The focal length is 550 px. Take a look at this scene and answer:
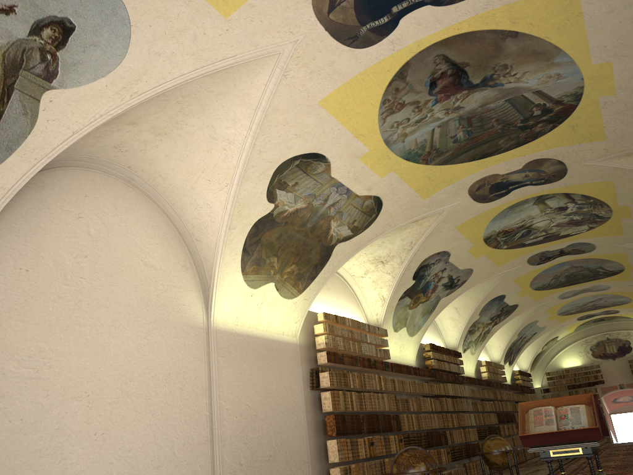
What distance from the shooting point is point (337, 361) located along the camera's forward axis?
1365 centimetres

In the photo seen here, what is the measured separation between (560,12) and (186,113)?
19.5ft

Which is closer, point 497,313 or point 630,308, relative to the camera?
point 497,313

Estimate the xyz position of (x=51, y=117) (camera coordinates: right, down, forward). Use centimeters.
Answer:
(-349, -173, 722)

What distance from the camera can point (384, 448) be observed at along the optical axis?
47.8 ft

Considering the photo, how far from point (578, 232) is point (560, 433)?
36.6 ft

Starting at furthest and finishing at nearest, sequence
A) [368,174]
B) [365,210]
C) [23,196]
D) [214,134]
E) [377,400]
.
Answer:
1. [377,400]
2. [365,210]
3. [368,174]
4. [214,134]
5. [23,196]

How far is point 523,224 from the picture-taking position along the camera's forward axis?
17216 mm

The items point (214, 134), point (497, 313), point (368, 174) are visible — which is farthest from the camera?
point (497, 313)

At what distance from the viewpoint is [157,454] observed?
8896mm

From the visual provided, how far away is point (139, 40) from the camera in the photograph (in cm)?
721

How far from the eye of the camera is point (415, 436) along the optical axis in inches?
651

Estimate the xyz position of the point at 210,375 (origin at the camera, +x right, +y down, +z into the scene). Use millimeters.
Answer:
(-2022, 2426, 10455)

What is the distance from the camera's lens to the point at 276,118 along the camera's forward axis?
9.43 meters

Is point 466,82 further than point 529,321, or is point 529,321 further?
point 529,321

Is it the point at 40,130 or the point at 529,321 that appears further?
the point at 529,321

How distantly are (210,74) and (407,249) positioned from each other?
9.27 metres

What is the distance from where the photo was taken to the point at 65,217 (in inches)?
338

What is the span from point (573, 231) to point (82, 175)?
1554 centimetres

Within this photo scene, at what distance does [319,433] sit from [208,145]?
24.7 ft

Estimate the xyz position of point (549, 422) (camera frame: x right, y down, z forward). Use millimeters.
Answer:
(3931, 2924, 9234)

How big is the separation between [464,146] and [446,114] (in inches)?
59.3

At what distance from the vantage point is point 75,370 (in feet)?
26.3
